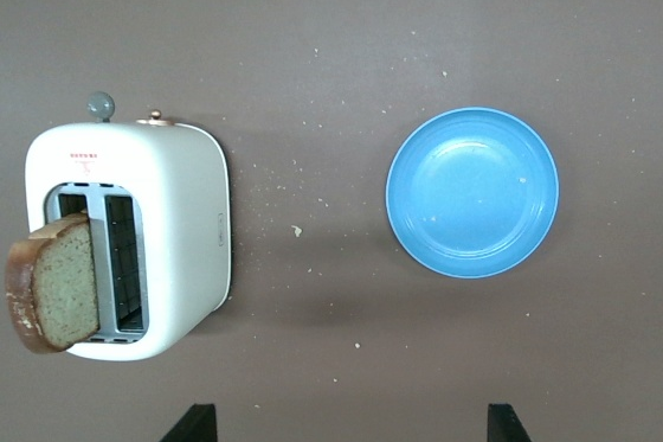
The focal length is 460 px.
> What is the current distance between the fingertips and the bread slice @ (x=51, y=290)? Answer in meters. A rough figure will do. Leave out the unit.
0.32
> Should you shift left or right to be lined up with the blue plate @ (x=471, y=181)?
right
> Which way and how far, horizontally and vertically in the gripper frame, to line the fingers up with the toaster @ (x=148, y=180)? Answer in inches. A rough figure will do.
left: 8, up: 4
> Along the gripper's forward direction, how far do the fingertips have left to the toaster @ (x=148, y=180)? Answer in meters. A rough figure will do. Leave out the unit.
0.24
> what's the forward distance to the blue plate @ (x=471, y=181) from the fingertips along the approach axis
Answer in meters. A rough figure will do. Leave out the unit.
0.39
